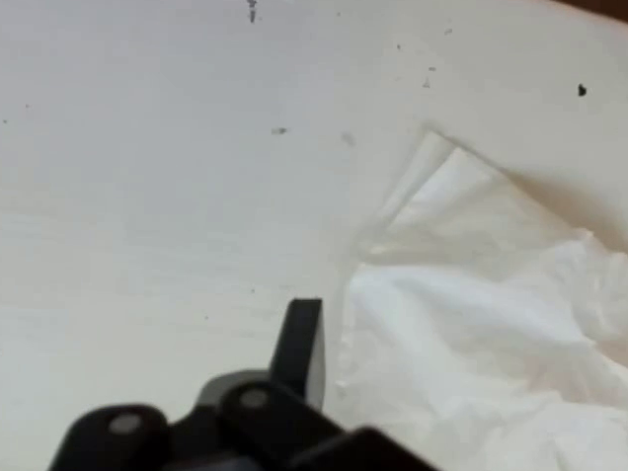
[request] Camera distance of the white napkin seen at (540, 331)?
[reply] about 26.8 cm
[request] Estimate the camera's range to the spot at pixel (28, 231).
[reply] about 23.6 cm
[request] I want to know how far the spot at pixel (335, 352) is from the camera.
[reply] about 26.0 cm
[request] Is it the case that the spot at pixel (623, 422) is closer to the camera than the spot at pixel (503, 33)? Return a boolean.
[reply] false
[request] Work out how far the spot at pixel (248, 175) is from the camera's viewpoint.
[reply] about 23.9 cm
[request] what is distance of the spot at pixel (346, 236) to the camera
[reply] about 24.9 cm
